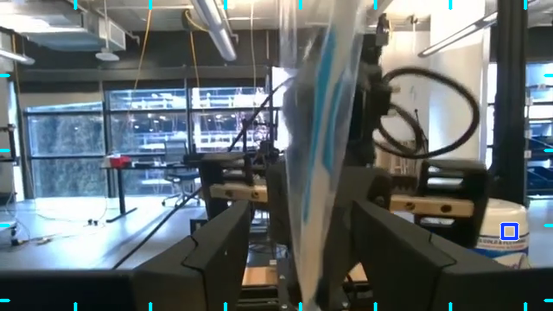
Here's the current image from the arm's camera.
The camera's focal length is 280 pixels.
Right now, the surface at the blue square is 398mm from the gripper tips.
